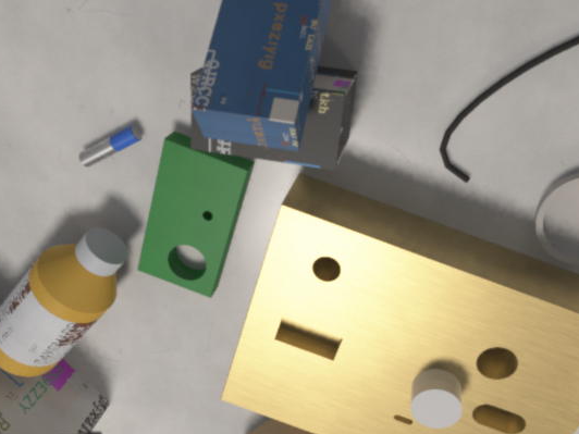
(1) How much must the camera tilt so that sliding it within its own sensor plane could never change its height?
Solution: 27 deg
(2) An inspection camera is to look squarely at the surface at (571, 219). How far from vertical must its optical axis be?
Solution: 0 deg
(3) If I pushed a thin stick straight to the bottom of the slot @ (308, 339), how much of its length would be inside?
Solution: 1.4 cm
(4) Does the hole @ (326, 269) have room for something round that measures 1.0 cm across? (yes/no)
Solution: yes
